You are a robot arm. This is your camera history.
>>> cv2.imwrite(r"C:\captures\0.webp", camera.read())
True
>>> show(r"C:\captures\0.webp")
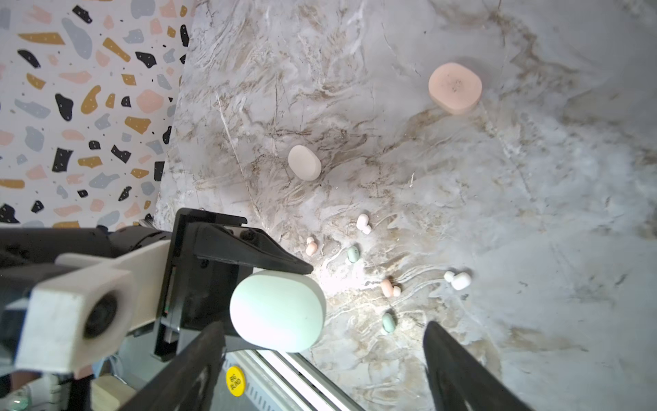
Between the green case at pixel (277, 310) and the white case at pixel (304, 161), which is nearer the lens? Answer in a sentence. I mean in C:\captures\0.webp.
Of the green case at pixel (277, 310) and the white case at pixel (304, 161), the one nearer the lens is the green case.
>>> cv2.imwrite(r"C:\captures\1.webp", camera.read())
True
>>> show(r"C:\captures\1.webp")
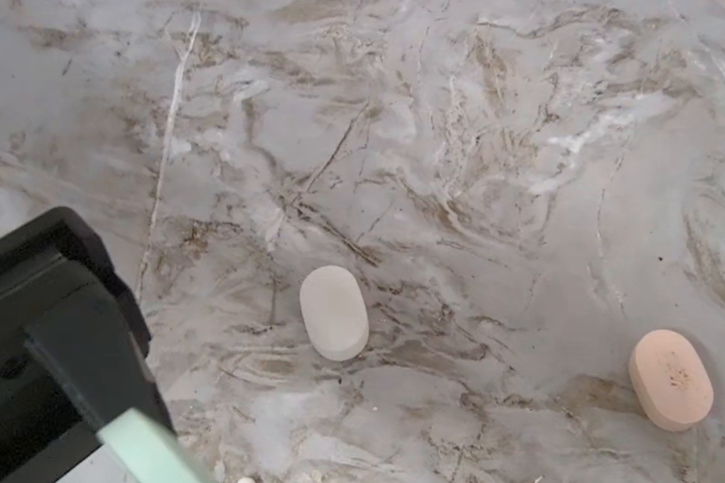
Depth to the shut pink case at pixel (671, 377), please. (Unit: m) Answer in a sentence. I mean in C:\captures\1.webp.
The distance between the lens and the shut pink case at pixel (671, 377) is 0.388 metres.
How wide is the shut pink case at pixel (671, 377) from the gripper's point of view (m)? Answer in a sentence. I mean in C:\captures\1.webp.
The real width of the shut pink case at pixel (671, 377) is roughly 0.046 metres.
